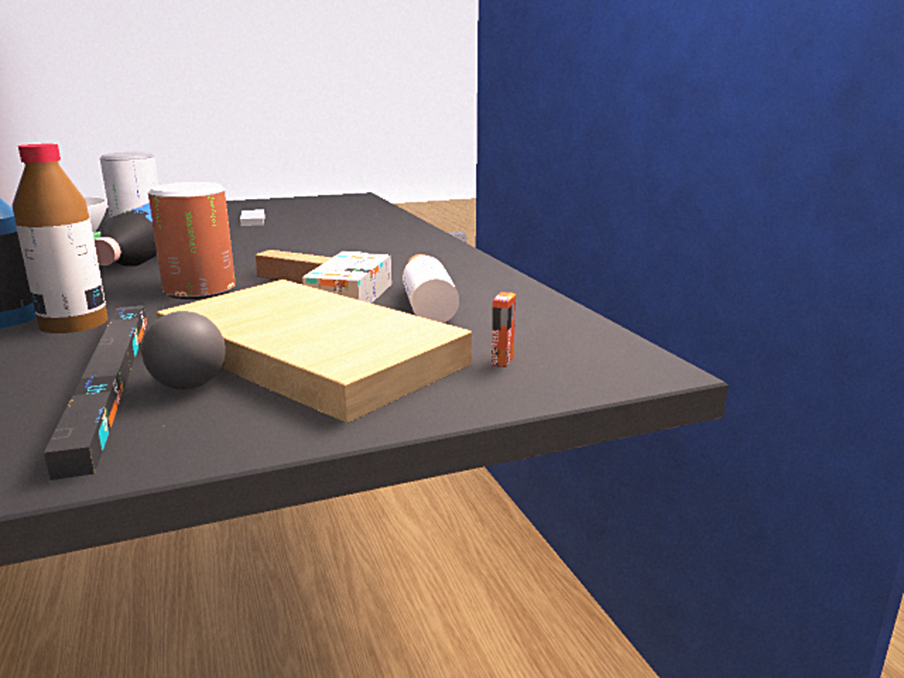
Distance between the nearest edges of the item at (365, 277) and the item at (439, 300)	0.019 m
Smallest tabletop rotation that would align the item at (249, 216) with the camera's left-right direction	77°
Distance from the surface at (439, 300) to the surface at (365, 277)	0.088 m
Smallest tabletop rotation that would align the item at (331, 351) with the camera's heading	50°
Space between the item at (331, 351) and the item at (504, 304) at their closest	0.016 m
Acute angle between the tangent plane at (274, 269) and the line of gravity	0°
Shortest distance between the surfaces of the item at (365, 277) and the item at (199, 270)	0.103 m
